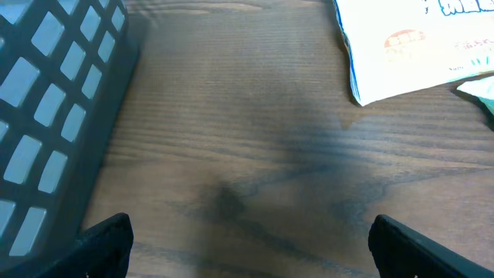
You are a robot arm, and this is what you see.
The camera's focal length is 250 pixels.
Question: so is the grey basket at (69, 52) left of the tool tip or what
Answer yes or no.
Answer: yes

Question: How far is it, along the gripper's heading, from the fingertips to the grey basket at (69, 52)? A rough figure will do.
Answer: It's 4 in.

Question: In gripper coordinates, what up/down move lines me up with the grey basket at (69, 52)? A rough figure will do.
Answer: Shift 2 in up.

